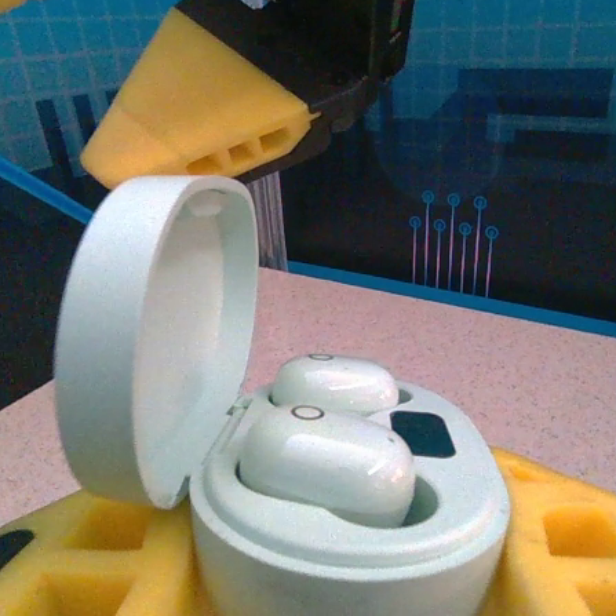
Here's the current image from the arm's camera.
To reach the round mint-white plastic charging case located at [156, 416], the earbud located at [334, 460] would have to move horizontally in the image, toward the left.
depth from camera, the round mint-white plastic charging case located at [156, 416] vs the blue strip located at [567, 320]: closer
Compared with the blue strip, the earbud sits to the left in the photo.
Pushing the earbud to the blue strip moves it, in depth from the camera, farther
